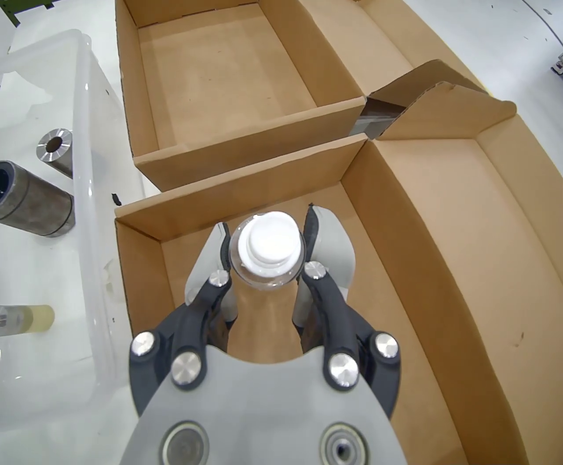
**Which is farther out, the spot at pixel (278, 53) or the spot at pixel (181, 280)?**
the spot at pixel (278, 53)

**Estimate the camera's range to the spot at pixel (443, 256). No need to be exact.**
around 15 centimeters

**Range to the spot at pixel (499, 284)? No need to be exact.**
around 16 centimeters

